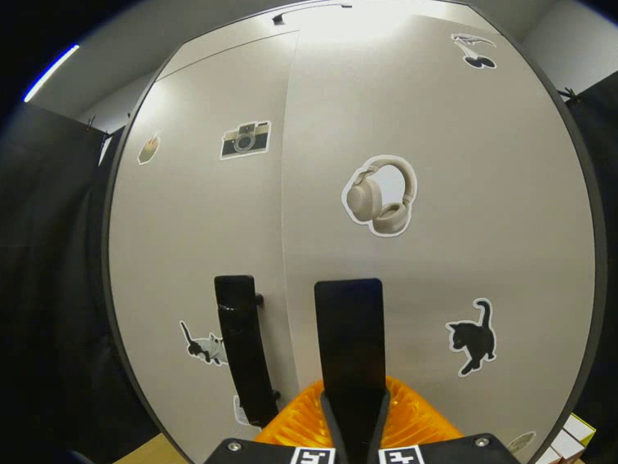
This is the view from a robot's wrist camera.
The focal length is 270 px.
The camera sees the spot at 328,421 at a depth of 84 millimeters.
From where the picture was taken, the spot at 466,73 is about 168 millimeters away.
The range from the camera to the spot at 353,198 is 172 millimeters.
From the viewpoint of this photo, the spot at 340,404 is 102 millimeters away.
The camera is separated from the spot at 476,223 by 151 millimeters.
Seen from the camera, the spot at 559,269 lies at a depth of 129 millimeters.
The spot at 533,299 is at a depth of 132 millimeters.
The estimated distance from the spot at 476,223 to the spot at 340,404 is 154 millimeters.
